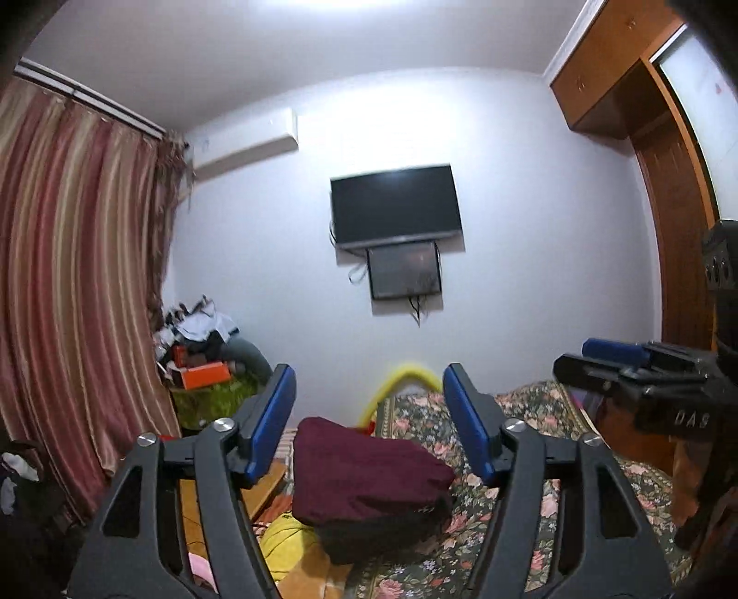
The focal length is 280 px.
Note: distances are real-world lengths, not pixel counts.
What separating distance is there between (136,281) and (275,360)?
3.236 ft

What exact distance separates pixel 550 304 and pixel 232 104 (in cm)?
251.5

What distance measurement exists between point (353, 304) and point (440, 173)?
0.882 meters

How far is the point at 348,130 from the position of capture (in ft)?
5.089

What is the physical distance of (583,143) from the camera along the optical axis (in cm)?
139.2

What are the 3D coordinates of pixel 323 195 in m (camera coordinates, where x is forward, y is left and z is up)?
(1.577, 0.268, 0.600)

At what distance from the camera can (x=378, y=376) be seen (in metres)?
1.574

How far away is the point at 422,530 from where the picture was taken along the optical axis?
15.48 inches

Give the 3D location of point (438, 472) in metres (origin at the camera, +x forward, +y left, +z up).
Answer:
(0.413, -0.120, -0.302)

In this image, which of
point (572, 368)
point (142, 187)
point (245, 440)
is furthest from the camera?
point (142, 187)

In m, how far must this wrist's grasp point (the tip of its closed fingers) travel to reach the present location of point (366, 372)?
1.500

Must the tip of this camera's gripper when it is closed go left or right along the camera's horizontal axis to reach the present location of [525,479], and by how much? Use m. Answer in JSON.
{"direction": "right", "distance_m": 0.041}

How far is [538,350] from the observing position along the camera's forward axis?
1.480 meters

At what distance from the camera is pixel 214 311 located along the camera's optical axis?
142.7 cm

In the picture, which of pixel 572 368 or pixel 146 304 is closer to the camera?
pixel 572 368

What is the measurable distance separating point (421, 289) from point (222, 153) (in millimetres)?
1553

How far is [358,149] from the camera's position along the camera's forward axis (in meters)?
1.549

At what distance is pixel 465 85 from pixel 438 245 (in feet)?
3.963

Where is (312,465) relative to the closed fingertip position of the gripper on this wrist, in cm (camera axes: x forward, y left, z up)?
(28.6, 9.6, -25.0)

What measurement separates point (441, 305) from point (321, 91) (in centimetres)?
163.6

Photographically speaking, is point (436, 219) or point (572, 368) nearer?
point (572, 368)

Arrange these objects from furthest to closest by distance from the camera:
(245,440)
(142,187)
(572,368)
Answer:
(142,187) → (572,368) → (245,440)

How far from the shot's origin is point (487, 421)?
0.263 feet

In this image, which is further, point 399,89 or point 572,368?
point 399,89

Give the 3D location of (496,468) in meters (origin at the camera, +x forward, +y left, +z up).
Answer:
(0.065, -0.036, -0.049)

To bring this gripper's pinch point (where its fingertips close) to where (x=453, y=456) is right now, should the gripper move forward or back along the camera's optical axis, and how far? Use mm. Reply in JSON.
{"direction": "forward", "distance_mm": 489}

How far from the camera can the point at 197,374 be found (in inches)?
46.12
